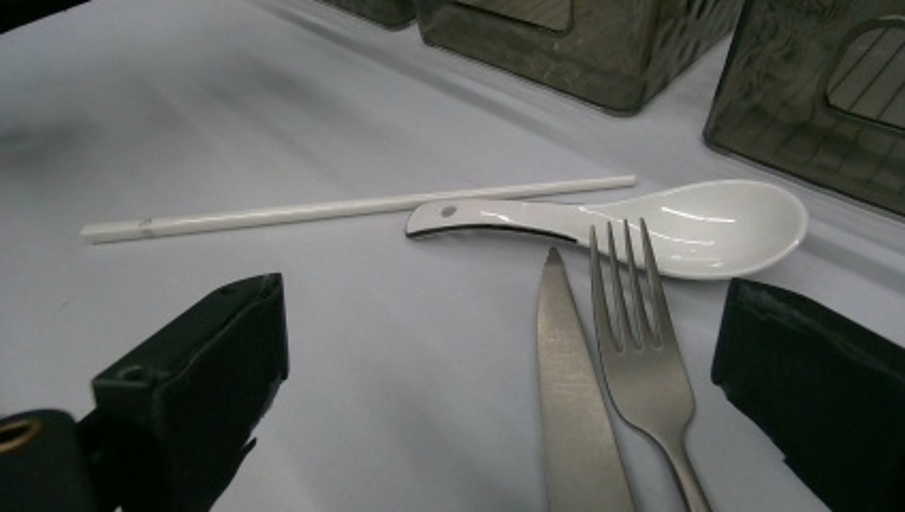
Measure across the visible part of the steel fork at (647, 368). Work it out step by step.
True span: about 2.3 cm
Edges: (608, 379), (682, 359)
Span in pixels = sqrt((682 - 608)^2 + (379 - 359)^2) = 77 px
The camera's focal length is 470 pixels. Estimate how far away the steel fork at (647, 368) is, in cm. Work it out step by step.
Depth = focal length * true span / span in pixels = 470 * 2.3 / 77 = 14.0 cm
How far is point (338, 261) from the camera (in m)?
0.186
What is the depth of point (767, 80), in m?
0.162
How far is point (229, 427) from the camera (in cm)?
6.7
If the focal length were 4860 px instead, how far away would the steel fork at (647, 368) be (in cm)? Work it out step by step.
Depth = focal length * true span / span in pixels = 4860 * 2.3 / 77 = 145.2 cm
